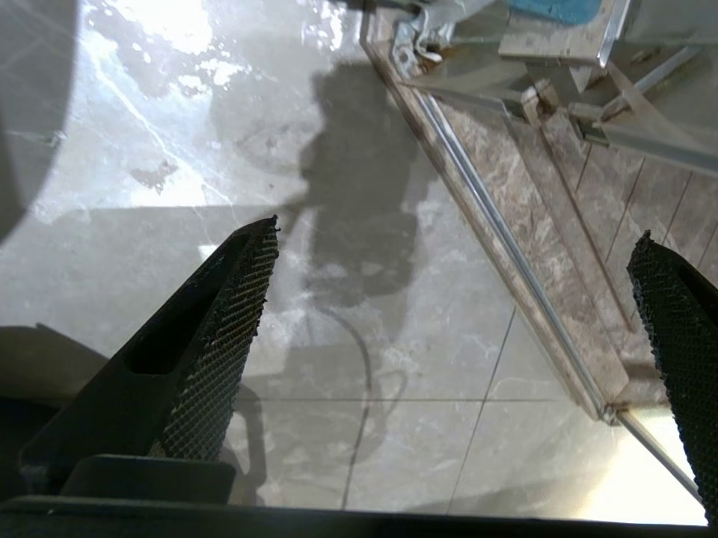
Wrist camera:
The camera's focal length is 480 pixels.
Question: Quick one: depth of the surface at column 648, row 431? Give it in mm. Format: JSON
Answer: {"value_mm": 625}

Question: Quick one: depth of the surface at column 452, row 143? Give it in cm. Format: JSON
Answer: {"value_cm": 48.1}

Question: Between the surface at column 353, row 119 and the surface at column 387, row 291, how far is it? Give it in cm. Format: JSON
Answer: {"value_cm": 20.5}

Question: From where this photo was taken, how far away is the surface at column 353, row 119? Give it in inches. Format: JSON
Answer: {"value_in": 19.4}

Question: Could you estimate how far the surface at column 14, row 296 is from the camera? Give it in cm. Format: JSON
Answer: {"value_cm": 50.0}

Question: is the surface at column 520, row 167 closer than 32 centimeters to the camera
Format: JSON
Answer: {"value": false}

